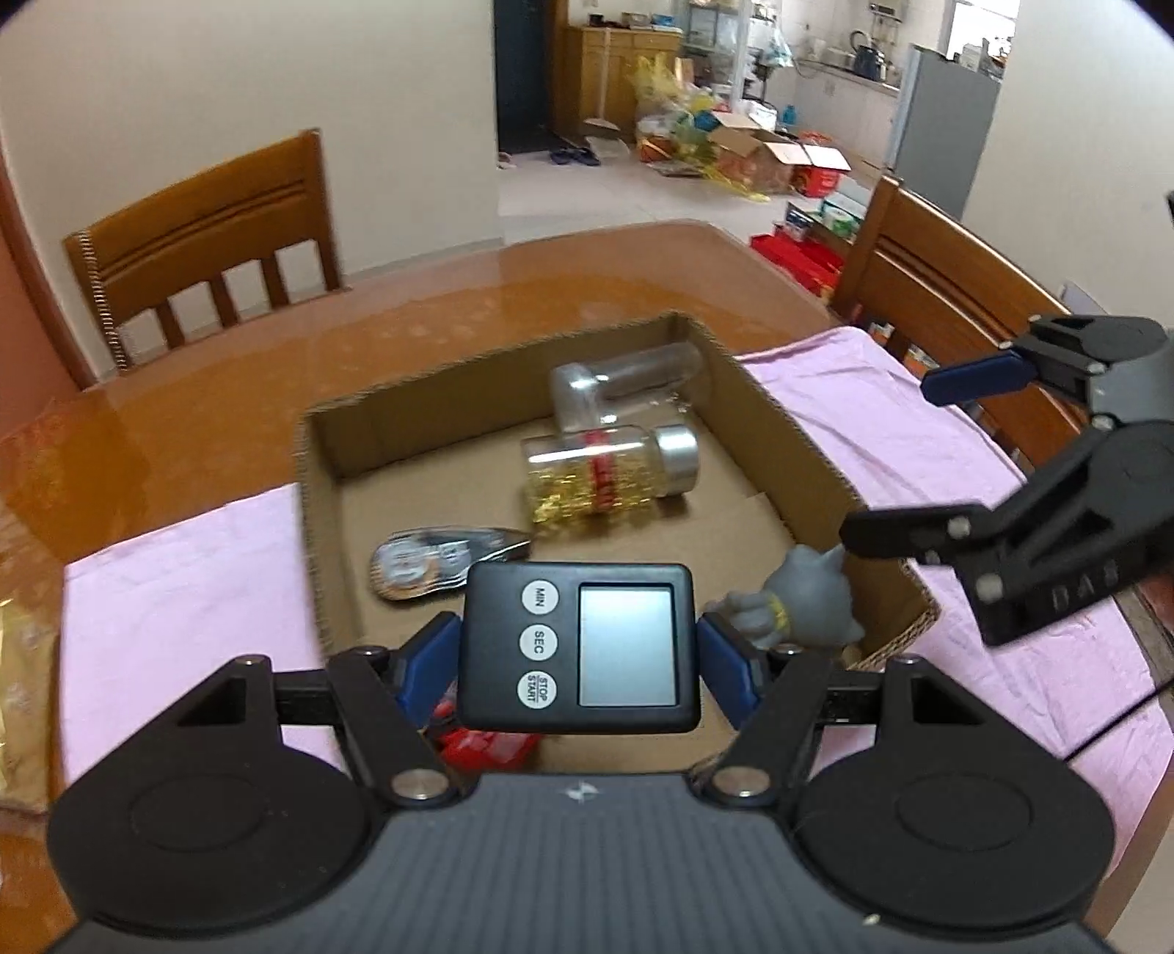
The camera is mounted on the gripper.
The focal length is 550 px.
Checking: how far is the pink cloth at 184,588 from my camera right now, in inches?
10.9 in.
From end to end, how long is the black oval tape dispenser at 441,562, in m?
0.088 m.
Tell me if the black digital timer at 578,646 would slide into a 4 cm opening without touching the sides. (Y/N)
N.
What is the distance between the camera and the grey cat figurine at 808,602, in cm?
23.5 cm.
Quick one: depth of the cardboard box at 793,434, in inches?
11.0 in.
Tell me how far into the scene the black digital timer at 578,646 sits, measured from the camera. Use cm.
13.7 cm.
